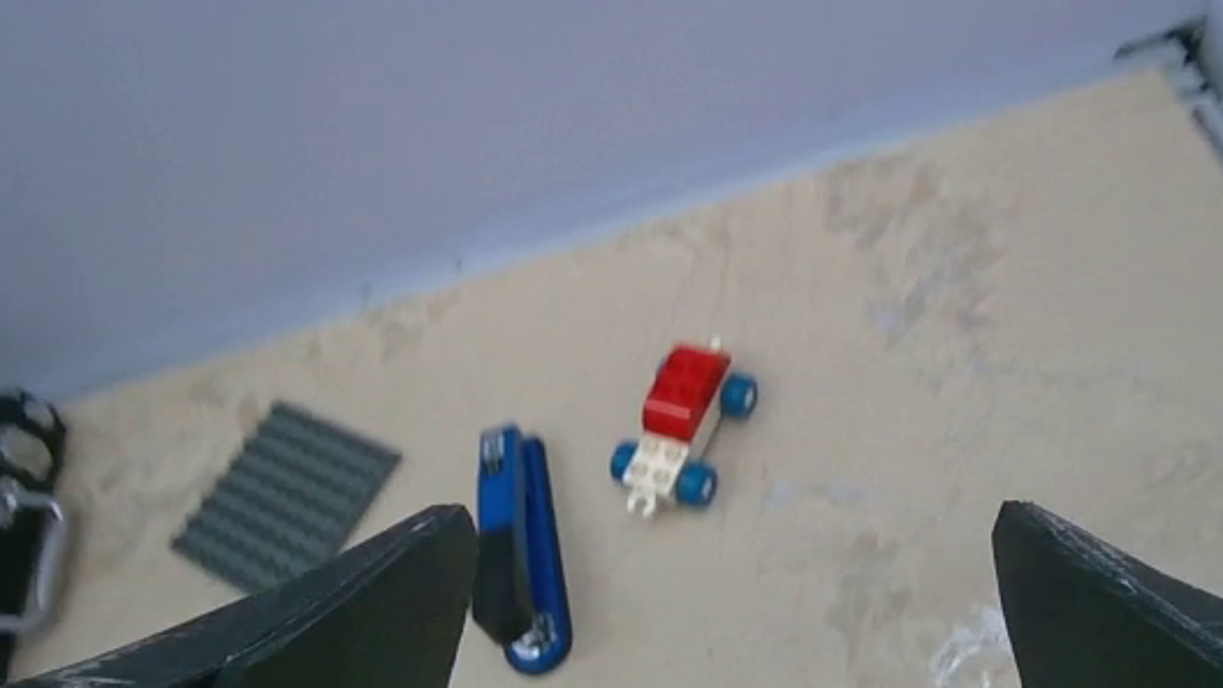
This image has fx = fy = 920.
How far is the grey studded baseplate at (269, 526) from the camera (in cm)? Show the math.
Real span ≈ 12.4 cm
Edge pixels: (229, 581), (342, 429)
Span in the image = √((342 - 229)² + (581 - 429)²) = 189 px
Distance = focal length · real span / span in the image = 920 · 12.4 / 189 = 60.4 cm
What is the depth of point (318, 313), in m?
0.718
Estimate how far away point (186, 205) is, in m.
0.635
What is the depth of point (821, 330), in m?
0.589
